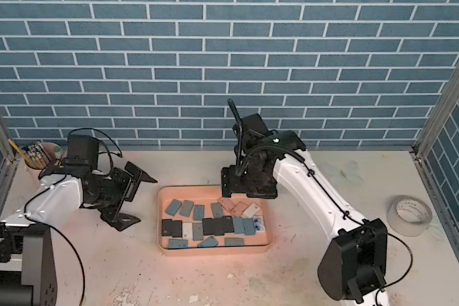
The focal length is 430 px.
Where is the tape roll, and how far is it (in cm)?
(408, 215), 110.0 cm
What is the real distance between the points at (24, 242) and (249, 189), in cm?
48.2
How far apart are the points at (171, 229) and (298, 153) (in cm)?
41.6
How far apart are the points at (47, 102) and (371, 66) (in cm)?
83.0
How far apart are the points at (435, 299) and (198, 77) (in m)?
0.750
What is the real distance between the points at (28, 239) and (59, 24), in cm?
62.6
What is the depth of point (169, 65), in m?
1.063
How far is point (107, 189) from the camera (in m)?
0.858
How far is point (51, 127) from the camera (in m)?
1.217
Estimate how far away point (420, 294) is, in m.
0.957
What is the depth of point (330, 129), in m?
1.224
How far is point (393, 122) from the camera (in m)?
1.207
